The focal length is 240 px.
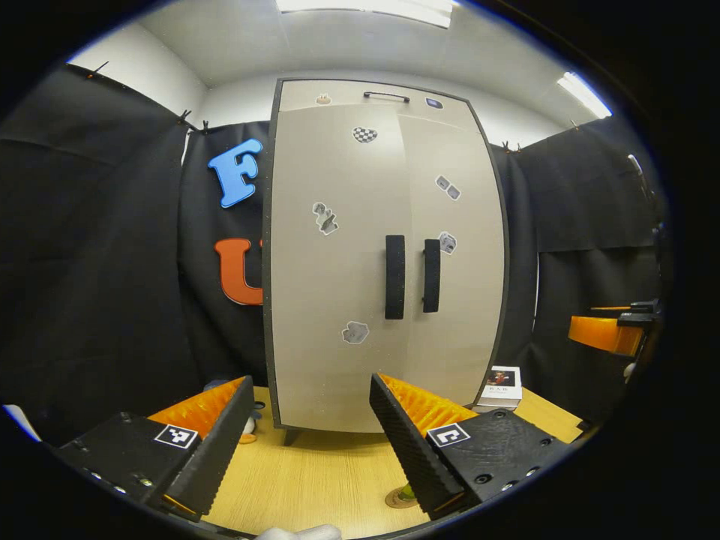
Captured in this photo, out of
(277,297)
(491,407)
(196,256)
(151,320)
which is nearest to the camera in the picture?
(277,297)

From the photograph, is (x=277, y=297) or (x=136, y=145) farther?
(x=136, y=145)

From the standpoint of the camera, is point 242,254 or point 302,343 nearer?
point 302,343

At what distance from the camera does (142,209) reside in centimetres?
55.3

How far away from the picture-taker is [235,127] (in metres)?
0.84

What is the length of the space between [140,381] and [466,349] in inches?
39.43

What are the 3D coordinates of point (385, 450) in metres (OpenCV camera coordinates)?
(0.100, 0.529, 0.459)

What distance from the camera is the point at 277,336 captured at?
1.265 feet

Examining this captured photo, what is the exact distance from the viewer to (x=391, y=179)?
396mm

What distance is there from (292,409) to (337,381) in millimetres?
122

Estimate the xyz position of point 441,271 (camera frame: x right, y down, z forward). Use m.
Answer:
(0.149, 0.003, 0.420)

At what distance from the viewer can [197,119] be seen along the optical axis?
79.4cm

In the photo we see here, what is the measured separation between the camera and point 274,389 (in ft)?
1.28

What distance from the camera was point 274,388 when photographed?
0.39 meters

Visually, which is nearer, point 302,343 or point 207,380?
point 302,343

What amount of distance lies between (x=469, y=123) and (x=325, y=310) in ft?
1.98

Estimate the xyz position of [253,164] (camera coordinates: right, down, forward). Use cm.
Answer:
(-43.6, -52.7, 87.1)

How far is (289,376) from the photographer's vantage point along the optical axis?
1.279 ft

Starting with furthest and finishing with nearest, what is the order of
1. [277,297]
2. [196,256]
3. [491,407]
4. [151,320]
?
[196,256]
[151,320]
[491,407]
[277,297]

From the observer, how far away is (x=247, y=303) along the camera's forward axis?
2.974 ft

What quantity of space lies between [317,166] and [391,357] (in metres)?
0.41

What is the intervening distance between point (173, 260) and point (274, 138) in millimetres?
706

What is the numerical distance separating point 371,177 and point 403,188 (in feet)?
0.20
